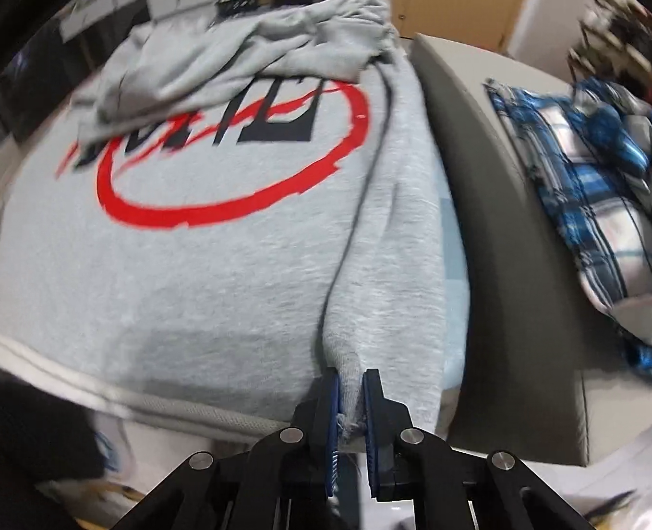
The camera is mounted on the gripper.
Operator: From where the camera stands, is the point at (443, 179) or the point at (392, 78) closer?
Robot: point at (443, 179)
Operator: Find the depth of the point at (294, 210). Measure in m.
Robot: 0.190
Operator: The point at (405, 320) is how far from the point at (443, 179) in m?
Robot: 0.132
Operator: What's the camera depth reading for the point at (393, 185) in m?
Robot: 0.180
